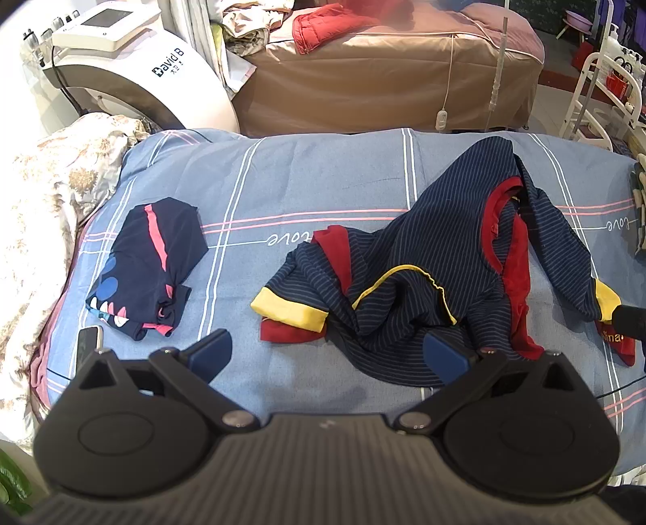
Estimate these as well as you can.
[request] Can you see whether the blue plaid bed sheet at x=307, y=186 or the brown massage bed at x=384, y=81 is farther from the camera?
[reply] brown massage bed
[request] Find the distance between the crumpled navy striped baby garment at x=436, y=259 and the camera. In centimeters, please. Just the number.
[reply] 36.5
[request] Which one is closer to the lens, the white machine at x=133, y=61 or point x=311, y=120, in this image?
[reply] white machine at x=133, y=61
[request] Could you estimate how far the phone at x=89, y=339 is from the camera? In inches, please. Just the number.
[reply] 16.3
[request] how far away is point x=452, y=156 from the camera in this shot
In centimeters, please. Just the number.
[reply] 47.7
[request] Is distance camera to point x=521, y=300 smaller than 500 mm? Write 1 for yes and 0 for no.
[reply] 1
